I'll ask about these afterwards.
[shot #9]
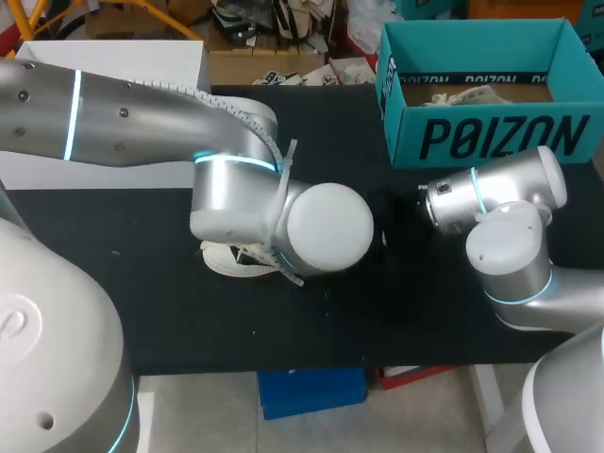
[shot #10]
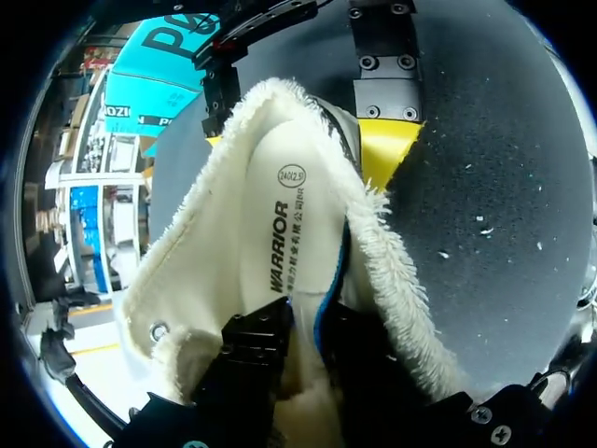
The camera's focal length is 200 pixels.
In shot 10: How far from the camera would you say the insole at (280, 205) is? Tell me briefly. About 10 cm.
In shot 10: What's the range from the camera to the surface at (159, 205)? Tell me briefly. Around 29 cm.
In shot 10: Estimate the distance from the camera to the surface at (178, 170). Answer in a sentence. It's roughly 23 cm from the lens.
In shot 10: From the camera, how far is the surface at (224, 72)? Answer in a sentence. Its depth is about 8 cm.
